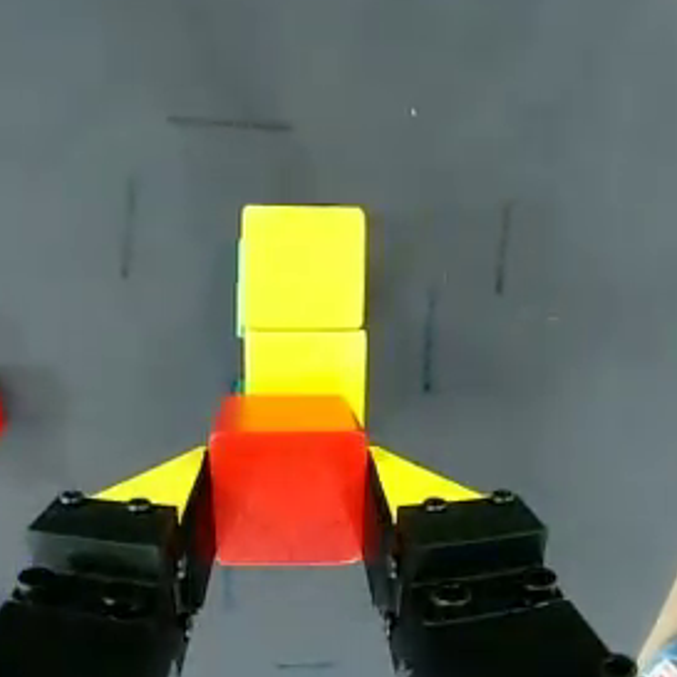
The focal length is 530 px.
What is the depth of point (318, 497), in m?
0.098
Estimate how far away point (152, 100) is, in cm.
20.7
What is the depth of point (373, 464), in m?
0.103
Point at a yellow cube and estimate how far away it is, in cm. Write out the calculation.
Position in the image: (303, 251)
Edge pixels: (241, 269), (363, 269)
Size in the image = 363 - 241 = 122 px
Actual size ≈ 3.0 cm
Distance = focal length · actual size / size in the image = 530 · 3.0 / 122 = 13.0 cm
